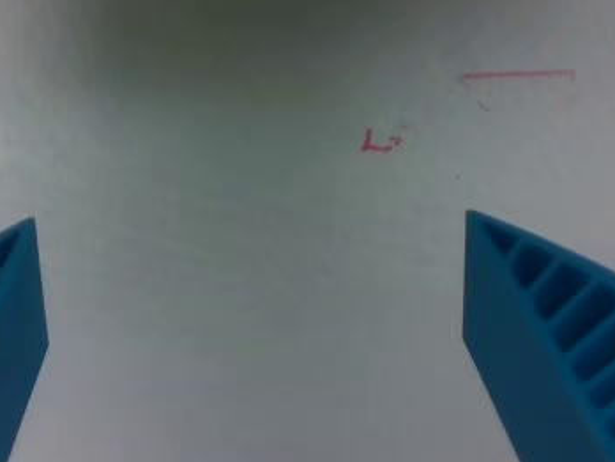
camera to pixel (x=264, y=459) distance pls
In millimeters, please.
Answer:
382 millimetres
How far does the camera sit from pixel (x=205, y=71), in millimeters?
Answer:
317 millimetres
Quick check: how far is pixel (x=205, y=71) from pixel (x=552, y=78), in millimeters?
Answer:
105 millimetres
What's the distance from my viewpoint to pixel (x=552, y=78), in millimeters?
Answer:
326 millimetres
